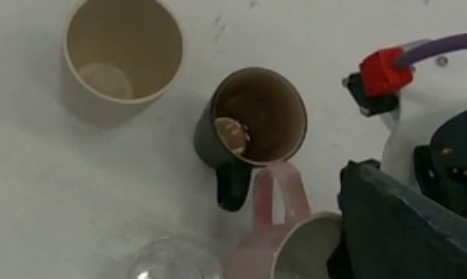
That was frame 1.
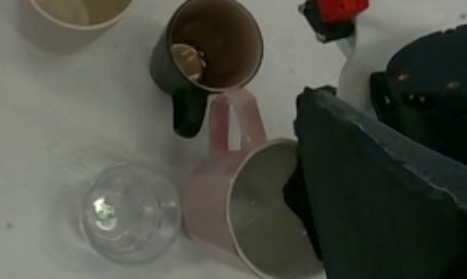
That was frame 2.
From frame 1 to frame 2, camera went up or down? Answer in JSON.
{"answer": "down"}
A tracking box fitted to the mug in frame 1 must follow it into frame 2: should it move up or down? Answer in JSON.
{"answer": "up"}
